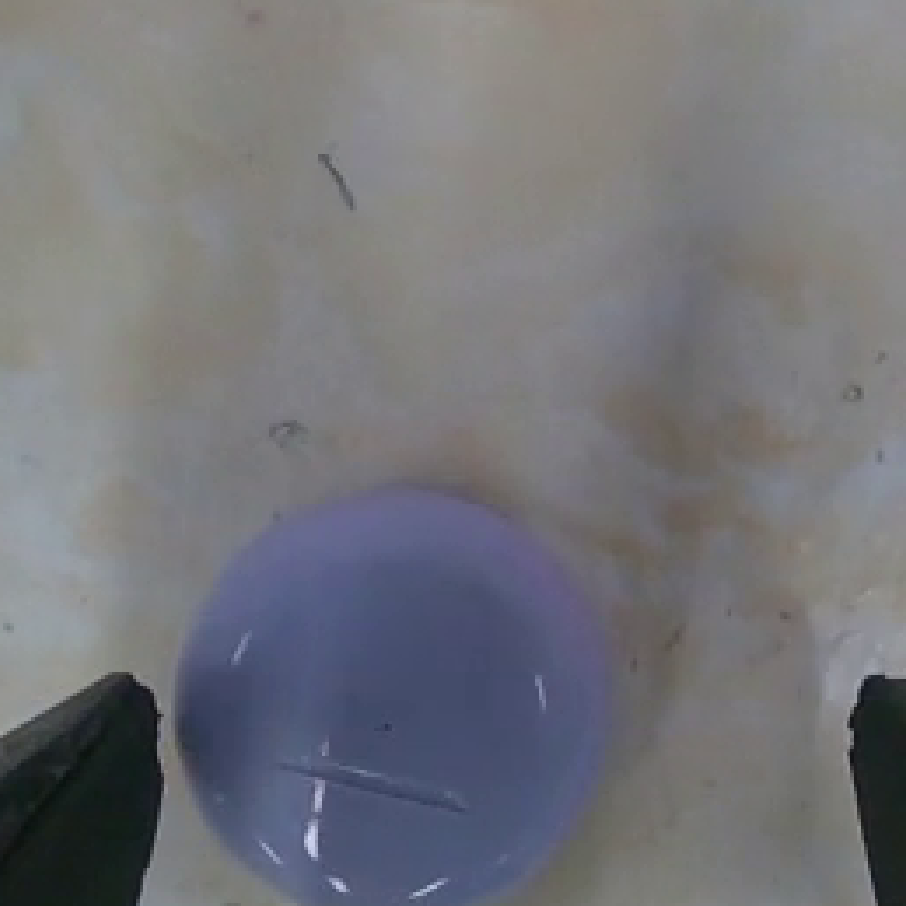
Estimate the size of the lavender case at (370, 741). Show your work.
Physical size ≈ 4.8 cm
Opposite edges: (273, 887), (513, 526)
Size in pixels = sqrt((513 - 273)^2 + (887 - 526)^2) = 433 px
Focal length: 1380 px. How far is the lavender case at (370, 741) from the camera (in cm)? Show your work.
Depth = focal length * physical size / size in pixels = 1380 * 4.8 / 433 = 15.3 cm
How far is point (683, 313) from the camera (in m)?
0.165
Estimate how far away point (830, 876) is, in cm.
17.2
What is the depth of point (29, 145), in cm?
16.1
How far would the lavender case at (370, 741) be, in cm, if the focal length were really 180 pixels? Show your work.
Depth = focal length * physical size / size in pixels = 180 * 4.8 / 433 = 2.0 cm
